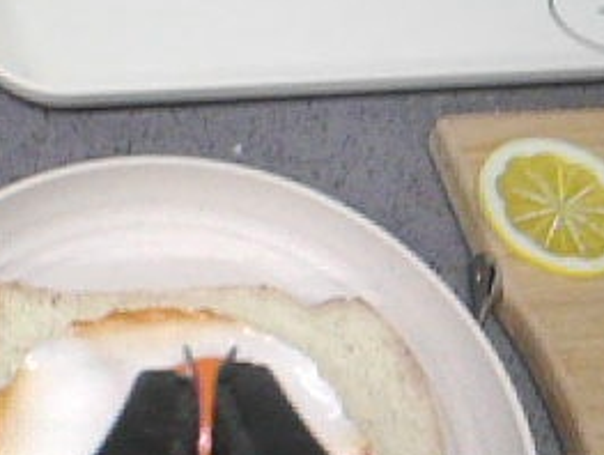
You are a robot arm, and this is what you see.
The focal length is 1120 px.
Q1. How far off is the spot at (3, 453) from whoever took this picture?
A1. 29.4 centimeters.

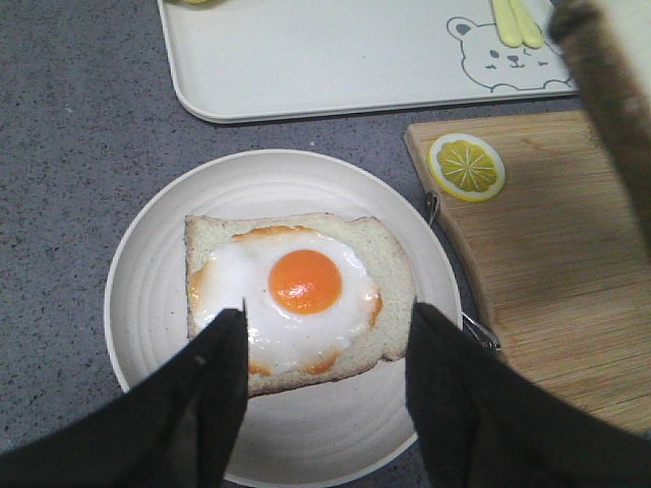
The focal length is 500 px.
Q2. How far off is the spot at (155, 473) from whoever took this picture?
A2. 6.6 centimeters.

